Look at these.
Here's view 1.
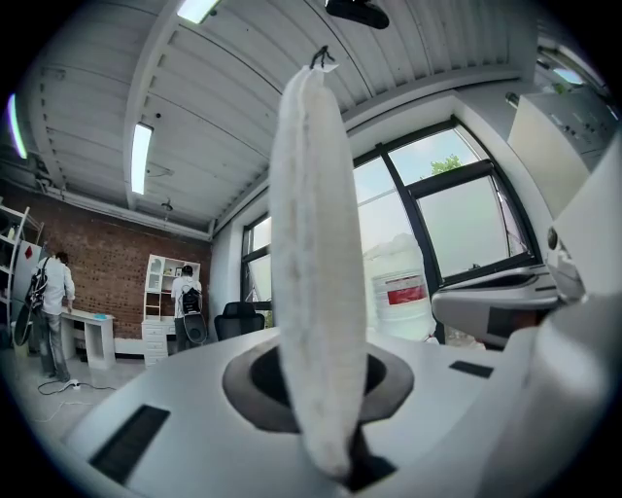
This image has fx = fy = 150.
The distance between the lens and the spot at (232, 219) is 2.62m.
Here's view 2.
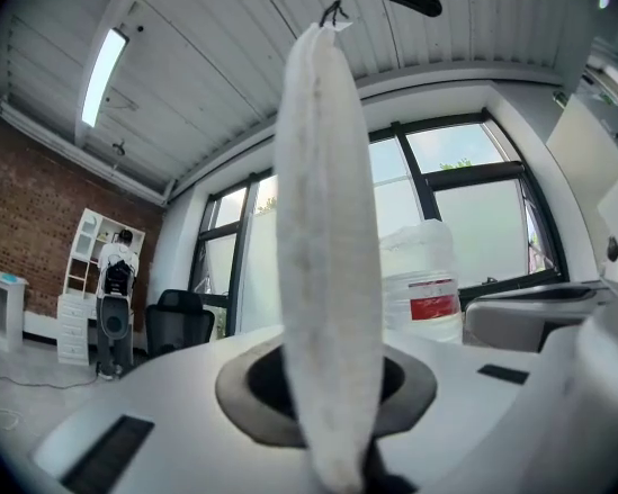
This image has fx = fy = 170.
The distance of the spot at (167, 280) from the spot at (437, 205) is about 2.94m.
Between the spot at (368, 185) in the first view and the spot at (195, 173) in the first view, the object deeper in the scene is the spot at (195, 173) in the first view.
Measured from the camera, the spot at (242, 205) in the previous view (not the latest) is 2.29m away.
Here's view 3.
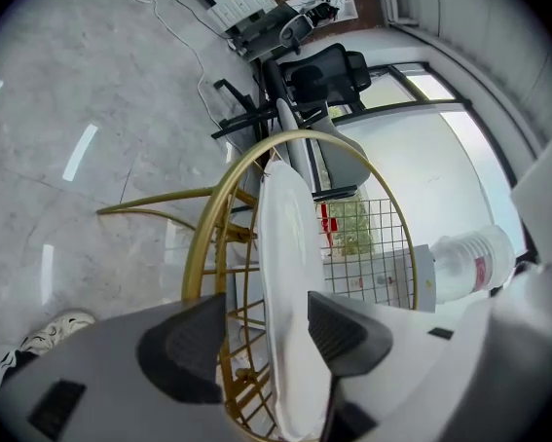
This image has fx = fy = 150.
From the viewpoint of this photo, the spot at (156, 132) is 0.42m away.
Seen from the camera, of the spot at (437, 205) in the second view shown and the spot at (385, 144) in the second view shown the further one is the spot at (385, 144) in the second view shown.
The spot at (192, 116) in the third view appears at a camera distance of 0.59m.
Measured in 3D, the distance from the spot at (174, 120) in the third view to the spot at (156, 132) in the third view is 0.14m.
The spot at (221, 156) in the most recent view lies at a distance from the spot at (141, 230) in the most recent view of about 0.58m.
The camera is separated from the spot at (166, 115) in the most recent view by 0.46m.
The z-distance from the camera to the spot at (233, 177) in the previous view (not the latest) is 2.02m.
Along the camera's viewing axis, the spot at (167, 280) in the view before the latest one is 1.86m out.
